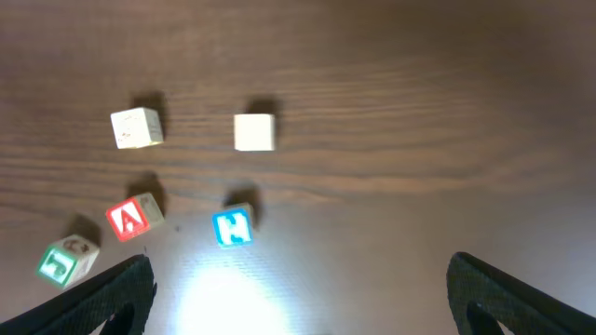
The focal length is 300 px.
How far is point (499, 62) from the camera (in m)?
0.28
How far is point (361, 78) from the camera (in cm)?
28.5
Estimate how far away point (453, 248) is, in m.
0.29
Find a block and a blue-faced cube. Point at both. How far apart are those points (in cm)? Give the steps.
Block: pixel (135, 122), depth: about 25.7 cm
Blue-faced cube: pixel (233, 220), depth: about 26.1 cm
Gap across the image: about 11.8 cm
Depth gap = 26.1 - 25.7 = 0.4 cm
Straight-line distance = sqrt(gap across the image^2 + depth gap^2) = sqrt(11.8^2 + 0.4^2) = 11.8 cm
